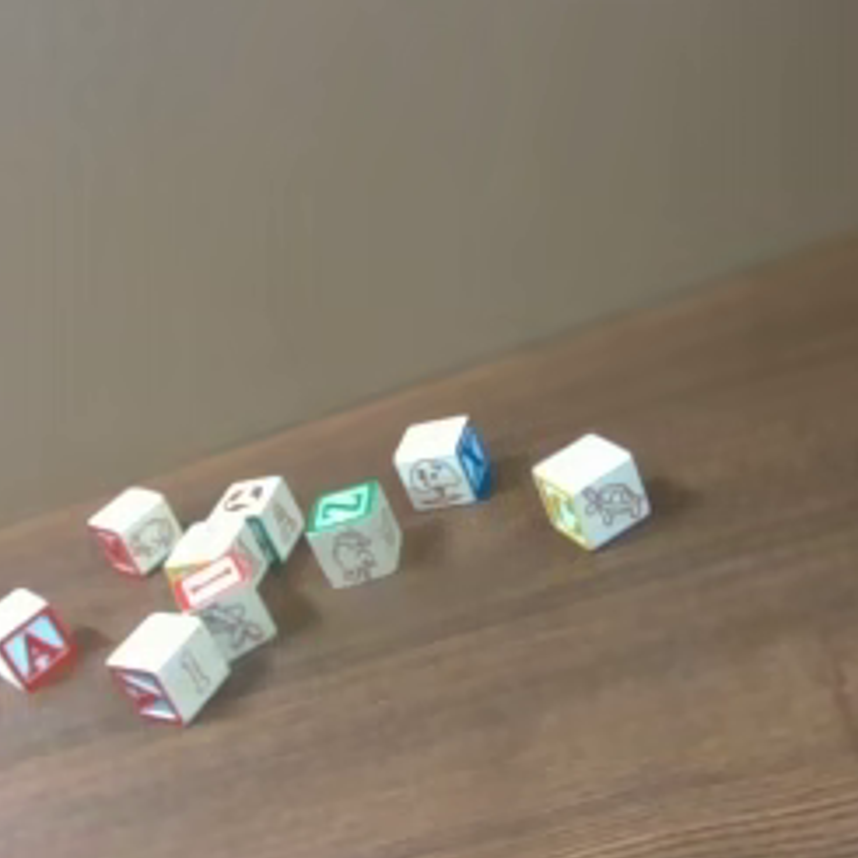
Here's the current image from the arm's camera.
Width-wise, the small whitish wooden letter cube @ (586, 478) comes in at 4.0 centimetres.
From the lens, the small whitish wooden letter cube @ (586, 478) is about 44.4 centimetres away.
